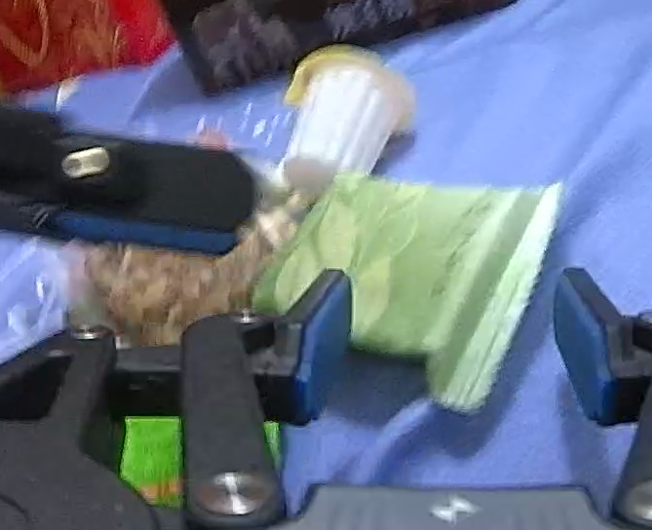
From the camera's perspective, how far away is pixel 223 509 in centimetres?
6.3

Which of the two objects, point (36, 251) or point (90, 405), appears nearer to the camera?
point (90, 405)

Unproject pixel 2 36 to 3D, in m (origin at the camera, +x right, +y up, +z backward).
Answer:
(-0.312, 0.196, -0.613)

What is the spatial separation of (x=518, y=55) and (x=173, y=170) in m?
0.184

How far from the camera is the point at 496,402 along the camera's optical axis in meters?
0.165

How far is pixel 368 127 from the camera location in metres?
0.248

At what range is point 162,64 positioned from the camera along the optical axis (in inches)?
20.07

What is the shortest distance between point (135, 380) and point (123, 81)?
0.490 m

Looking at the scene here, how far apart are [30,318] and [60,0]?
35.7 centimetres

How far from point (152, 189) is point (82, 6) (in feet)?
1.600

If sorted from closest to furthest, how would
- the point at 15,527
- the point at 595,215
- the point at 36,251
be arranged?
the point at 15,527, the point at 595,215, the point at 36,251

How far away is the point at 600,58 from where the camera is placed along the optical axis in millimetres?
243

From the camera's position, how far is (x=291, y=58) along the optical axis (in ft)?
1.289

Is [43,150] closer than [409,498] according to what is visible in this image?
No

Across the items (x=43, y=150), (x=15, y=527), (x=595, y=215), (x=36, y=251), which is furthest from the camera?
(x=36, y=251)

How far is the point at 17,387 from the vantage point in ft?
0.269

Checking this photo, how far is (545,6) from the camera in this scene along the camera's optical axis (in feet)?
1.016

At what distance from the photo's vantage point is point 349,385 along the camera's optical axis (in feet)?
0.628

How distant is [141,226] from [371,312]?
6.3 centimetres

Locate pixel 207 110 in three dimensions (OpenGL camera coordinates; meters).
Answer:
(-0.069, 0.086, -0.405)

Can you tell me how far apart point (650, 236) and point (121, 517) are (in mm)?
154

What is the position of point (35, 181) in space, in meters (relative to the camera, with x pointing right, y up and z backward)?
(-0.052, 0.013, -0.123)

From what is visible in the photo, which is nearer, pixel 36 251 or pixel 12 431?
pixel 12 431
